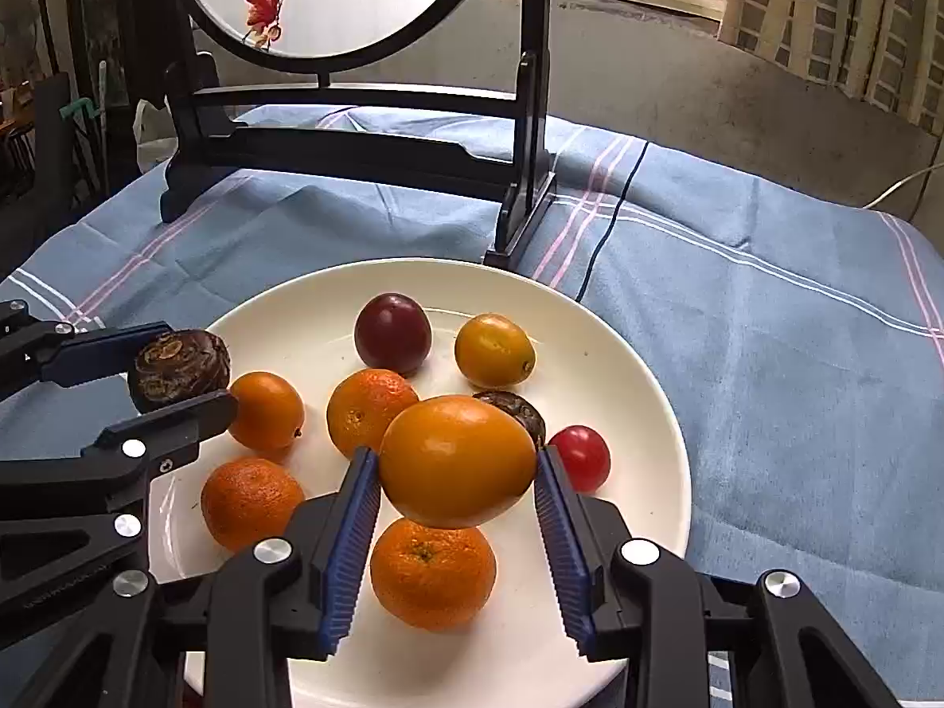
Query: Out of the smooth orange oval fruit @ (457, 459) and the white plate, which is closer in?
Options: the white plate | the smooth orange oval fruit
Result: the smooth orange oval fruit
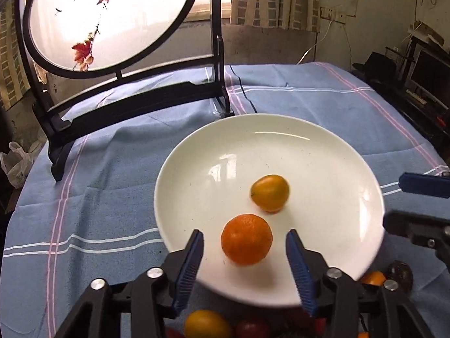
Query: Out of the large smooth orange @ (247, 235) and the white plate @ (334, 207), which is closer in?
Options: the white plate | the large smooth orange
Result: the large smooth orange
